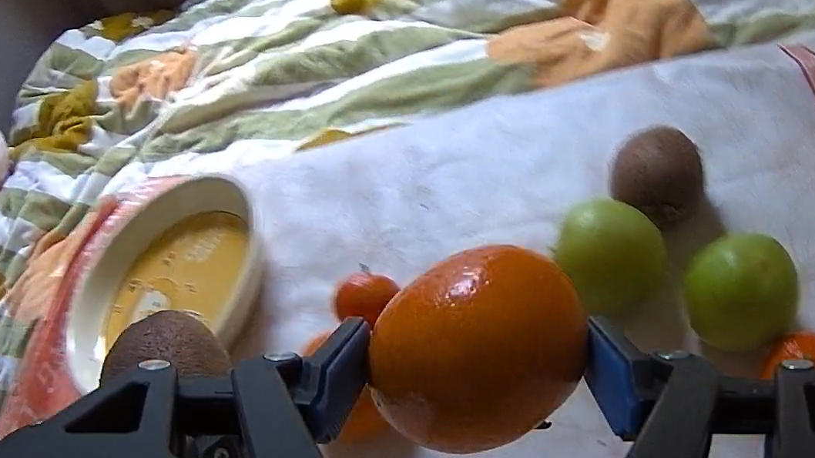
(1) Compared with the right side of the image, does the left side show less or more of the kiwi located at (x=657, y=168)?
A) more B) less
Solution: B)
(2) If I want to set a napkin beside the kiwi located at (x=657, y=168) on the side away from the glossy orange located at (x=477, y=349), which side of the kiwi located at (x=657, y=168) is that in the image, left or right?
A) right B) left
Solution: A)
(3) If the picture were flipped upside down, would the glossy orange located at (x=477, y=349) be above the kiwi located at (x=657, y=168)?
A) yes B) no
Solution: A)
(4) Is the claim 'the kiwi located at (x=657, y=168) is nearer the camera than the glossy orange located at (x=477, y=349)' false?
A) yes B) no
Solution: A)
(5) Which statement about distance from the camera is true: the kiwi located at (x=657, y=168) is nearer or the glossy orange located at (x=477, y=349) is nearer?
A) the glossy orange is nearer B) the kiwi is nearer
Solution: A)
